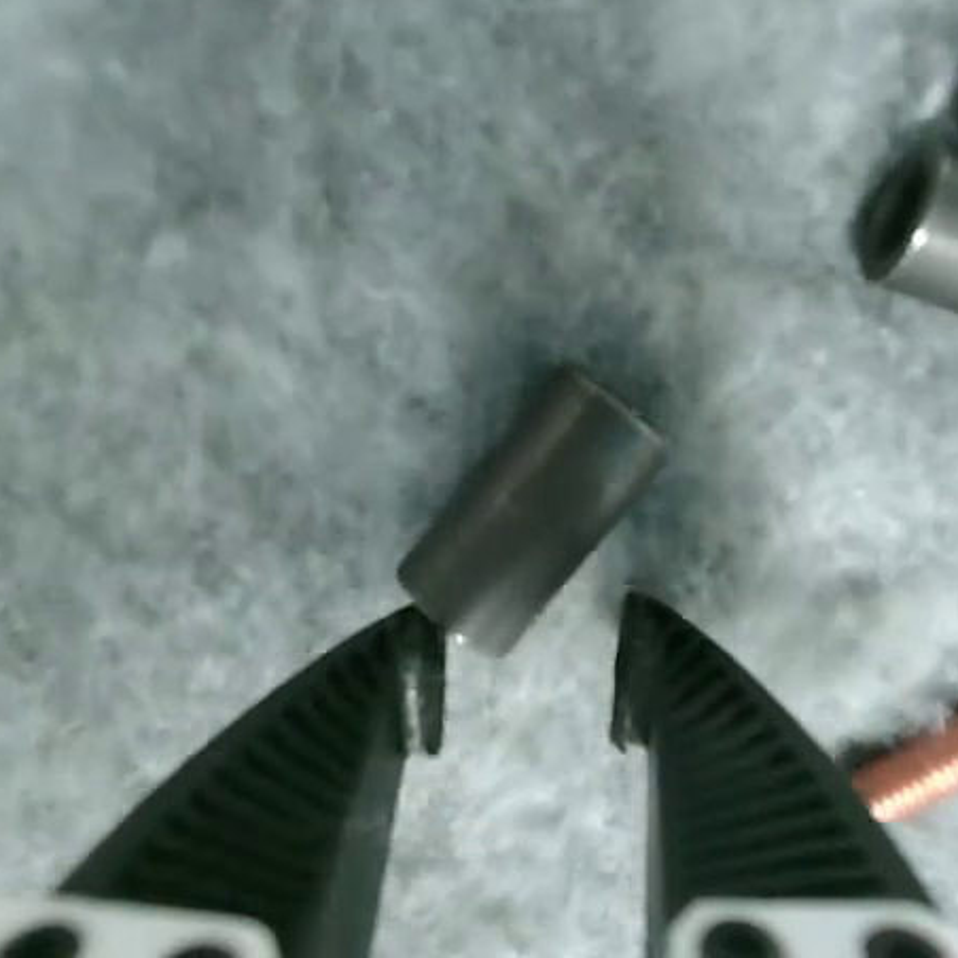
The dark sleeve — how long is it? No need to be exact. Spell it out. three centimetres
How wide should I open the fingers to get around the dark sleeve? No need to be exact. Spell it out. two centimetres
